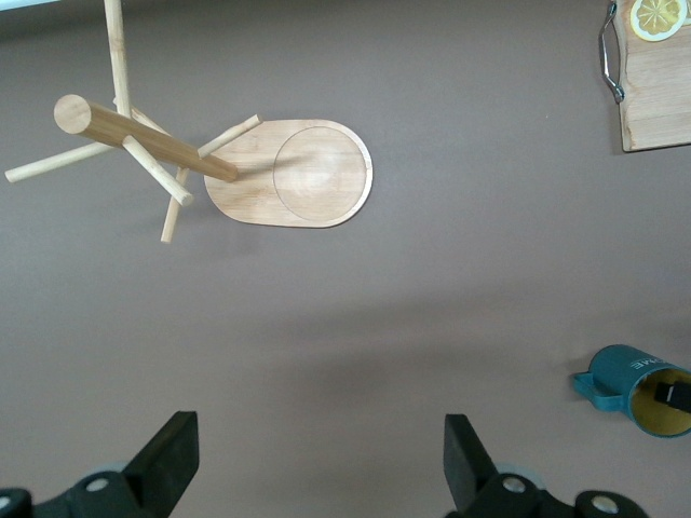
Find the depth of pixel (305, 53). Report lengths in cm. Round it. ~53 centimeters
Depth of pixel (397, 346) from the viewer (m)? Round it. ~0.56 meters
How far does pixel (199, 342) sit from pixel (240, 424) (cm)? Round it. ~13 centimeters
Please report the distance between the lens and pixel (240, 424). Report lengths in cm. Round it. ~58 centimeters
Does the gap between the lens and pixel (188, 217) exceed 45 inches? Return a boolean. False
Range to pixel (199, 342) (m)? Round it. ~0.58 meters
